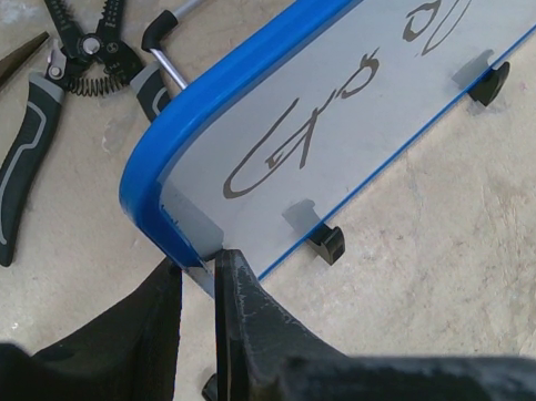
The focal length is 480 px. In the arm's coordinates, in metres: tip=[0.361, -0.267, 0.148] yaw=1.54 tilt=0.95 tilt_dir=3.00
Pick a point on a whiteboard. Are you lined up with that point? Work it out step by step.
Whiteboard: at (311, 122)
Spot straight below the gripper: (205, 257)
Gap right in the image: about 0.018 m
Gap up in the image: about 0.033 m
Image right, in the arm's axes = (cos(yaw), sin(yaw)) = (cos(1.54), sin(1.54)) = (0.031, 1.000)
Image up, in the arm's axes = (-sin(yaw), cos(yaw)) = (-1.000, 0.031)
Move = gap right * image right + gap up * image up = 0.018 * (0.031, 1.000) + 0.033 * (-1.000, 0.031) = (-0.032, 0.019) m
Target = tip + move = (0.361, -0.267) + (-0.032, 0.019) = (0.329, -0.248) m
Distance to move = sqrt((-0.032)^2 + 0.019^2) = 0.037 m
Lined up (within 0.02 m)? 0.037 >= 0.02, so no
